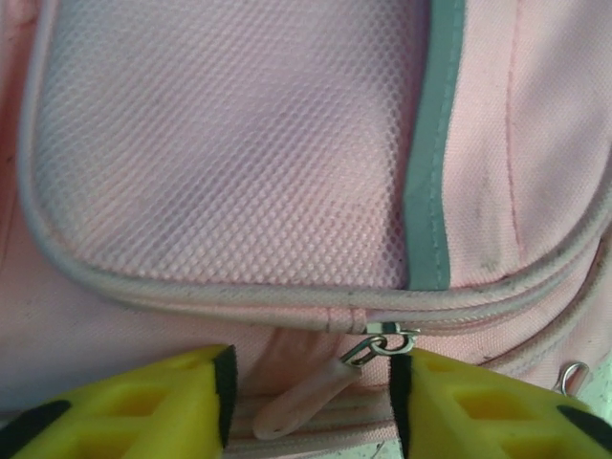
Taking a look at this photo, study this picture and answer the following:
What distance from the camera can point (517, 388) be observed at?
68 mm

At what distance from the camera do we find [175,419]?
0.202 ft

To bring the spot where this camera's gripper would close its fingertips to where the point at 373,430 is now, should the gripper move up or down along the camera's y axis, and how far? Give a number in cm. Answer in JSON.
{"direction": "down", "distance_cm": 2.1}

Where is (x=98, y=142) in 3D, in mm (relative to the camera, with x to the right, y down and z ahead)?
(-45, -19, 79)

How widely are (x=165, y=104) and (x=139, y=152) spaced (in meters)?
0.012

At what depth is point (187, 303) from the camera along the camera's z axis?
7.6 centimetres

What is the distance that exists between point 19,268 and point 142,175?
0.036 metres

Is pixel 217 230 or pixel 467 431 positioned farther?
pixel 217 230

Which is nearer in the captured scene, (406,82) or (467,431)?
(467,431)

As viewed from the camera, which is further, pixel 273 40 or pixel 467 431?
pixel 273 40

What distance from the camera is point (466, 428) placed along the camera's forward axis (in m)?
0.057

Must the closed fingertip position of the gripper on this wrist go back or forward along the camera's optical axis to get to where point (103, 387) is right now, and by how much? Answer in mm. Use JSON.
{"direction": "back", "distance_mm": 24}

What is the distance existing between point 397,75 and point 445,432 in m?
0.075

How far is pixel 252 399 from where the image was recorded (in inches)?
3.79

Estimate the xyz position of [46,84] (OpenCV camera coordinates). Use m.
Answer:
(-0.054, -0.030, 0.076)

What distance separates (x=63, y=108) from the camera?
3.05 inches

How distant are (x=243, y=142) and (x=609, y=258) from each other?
118mm

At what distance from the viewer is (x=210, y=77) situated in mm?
82

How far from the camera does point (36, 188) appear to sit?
0.076 metres

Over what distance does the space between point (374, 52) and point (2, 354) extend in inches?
4.23

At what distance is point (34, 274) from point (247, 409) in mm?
60

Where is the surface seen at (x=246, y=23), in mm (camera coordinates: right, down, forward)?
(-14, -47, 84)

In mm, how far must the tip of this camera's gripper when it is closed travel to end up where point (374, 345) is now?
17

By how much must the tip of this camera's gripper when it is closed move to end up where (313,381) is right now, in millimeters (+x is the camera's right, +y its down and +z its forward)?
(1, 4, 0)

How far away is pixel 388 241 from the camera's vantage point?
0.085m
